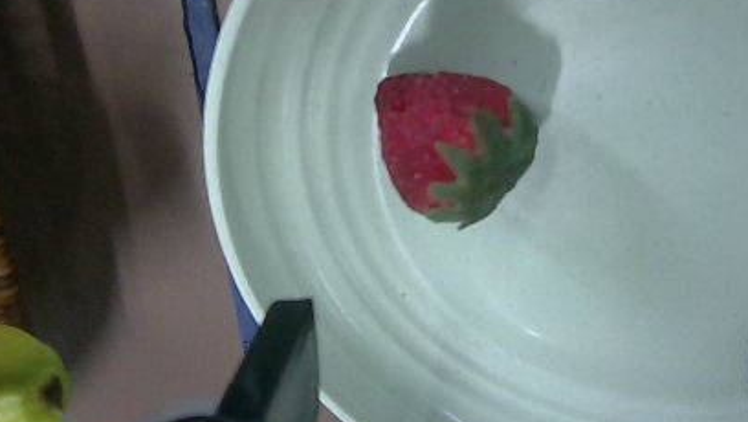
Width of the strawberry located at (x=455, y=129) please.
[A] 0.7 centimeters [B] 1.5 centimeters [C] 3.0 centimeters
[C]
